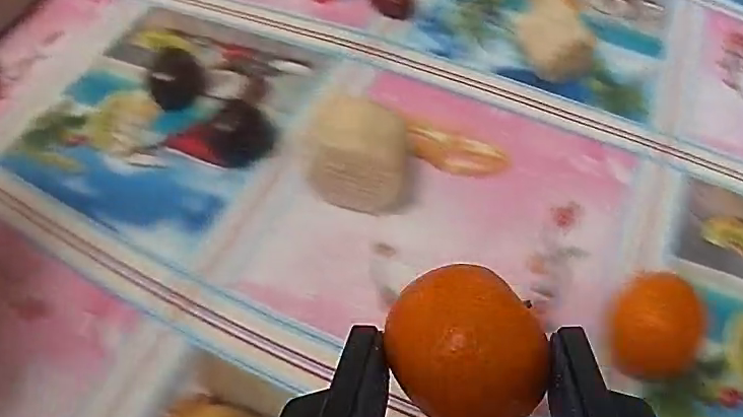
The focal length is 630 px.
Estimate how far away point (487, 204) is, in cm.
24.2
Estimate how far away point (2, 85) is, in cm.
26.4
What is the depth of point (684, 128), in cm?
28.2
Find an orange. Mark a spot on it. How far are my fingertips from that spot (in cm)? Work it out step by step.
Where the fingertips would meet: pixel (465, 354), depth ≈ 12.9 cm
Orange: pixel (467, 349), depth ≈ 10.6 cm
Ahead = object depth - fingertip depth = 10.6 - 12.9 = -2.3 cm
Right of the fingertips ≈ 0.0 cm
Down from the fingertips ≈ -0.7 cm
Distance = √(ahead² + right² + down²) = √((-2.3)² + 0.0² + (-0.7)²) = 2.4 cm
